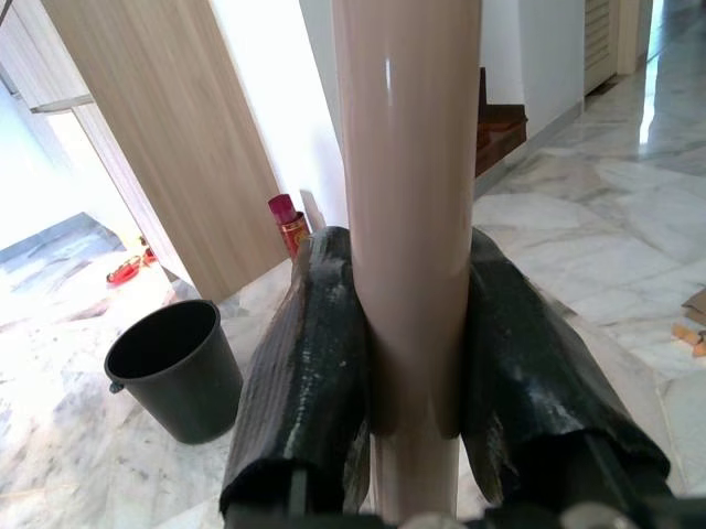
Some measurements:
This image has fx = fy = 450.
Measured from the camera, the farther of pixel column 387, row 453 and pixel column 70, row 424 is pixel column 70, row 424.
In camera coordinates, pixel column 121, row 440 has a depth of 1.20m.
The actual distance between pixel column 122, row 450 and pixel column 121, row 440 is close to 0.04m.
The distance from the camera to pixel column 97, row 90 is 1.23m.
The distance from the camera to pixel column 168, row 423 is 1.07m.
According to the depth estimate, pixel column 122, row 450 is 1.17m from the camera.
